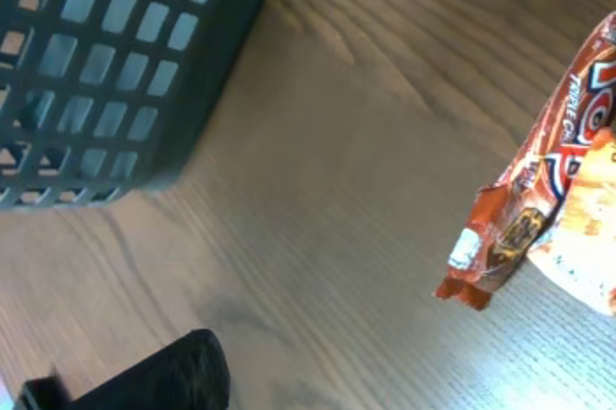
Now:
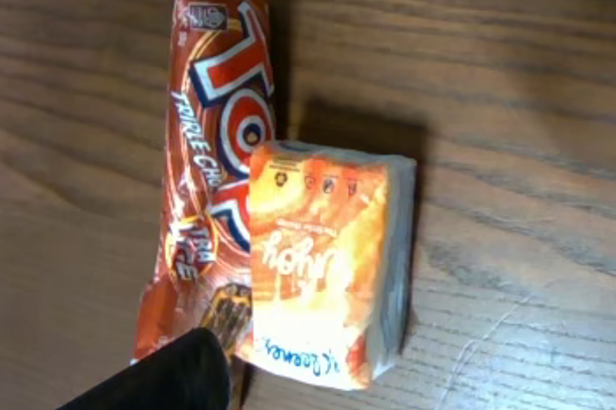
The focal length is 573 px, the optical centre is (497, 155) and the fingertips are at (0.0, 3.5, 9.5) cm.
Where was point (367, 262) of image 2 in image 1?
out of view
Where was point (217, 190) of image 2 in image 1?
[559, 145]
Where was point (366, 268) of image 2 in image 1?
out of view
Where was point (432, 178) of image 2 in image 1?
out of view
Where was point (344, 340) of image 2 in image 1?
[614, 279]
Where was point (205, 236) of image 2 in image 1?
[534, 170]
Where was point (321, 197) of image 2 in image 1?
out of view
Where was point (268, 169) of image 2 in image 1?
[609, 147]
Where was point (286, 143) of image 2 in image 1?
out of view
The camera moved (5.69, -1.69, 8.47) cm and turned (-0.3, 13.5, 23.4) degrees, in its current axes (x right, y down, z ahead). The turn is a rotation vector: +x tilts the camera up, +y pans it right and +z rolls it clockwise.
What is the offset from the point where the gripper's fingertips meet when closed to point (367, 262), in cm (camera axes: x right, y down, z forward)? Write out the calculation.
Same point in image 1: out of view, so can't triangulate
Estimated depth ≈ 17.5 cm
Right of the camera = (x - centre x) * depth / focal length = (367 - 497) * 17.5 / 573 = -4.0 cm
Down from the camera = (y - centre y) * depth / focal length = (262 - 155) * 17.5 / 573 = 3.3 cm
Offset = (right, down, depth) - fingertips = (-4.0, 3.3, 17.5) - (0.0, 3.5, 9.5) = (-4.0, -0.2, 8.0) cm
Would closing now pinch that exact spot? no
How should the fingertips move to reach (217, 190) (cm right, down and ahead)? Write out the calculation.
Same point in image 1: (559, 145)
Lens distortion: small
Corrected for the turn = (559, 145) rotated by (0.3, -13.5, -23.4) degrees = (417, 146)
Parallax in x = 417 - 217 = 200 px
Pixels from centre = 417 - 497 = -80 px
Depth = (focal length * move right - pixels from centre * move ahead) / parallax = (573 * 5.69 - (-80) * 8.47) / 200 = (3260.37 - (-677.6)) / 200 = 3937.97 / 200 = 19.7 cm
Right of the camera = (x - centre x) * depth / focal length = (217 - 497) * 19.7 / 573 = -9.6 cm
Down from the camera = (y - centre y) * depth / focal length = (190 - 155) * 19.7 / 573 = 1.2 cm
Offset = (right, down, depth) - fingertips = (-9.6, 1.2, 19.7) - (0.0, 3.5, 9.5) = (-9.6, -2.3, 10.2) cm
Would closing now pinch that exact spot? no
